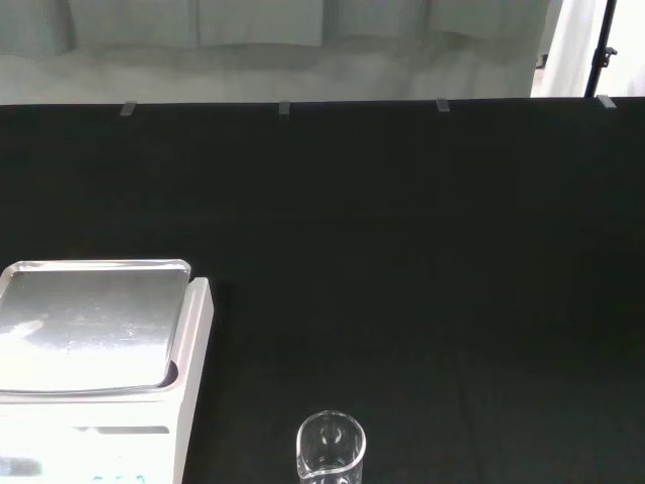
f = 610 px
> How distant is the surface at (355, 196) from the surface at (468, 182)?
approximately 16.3 centimetres
> depth from camera for the scale at (96, 353)
approximately 53.7 centimetres
> Measure the straight-line distance from the scale at (96, 353) to the surface at (397, 224).
approximately 40.5 centimetres
> Order the surface at (304, 213) and the surface at (491, 136) by distance to the camera: which is closest?
the surface at (304, 213)
> Quick sanity check: the surface at (397, 224) more than 40 centimetres out from the camera? (yes/no)
yes
> What's the camera depth reading for the surface at (121, 243)?
approximately 76.0 centimetres
> Looking at this photo, would you say the surface at (468, 182) is nearer to the camera than the surface at (611, 104)? (yes/no)
yes
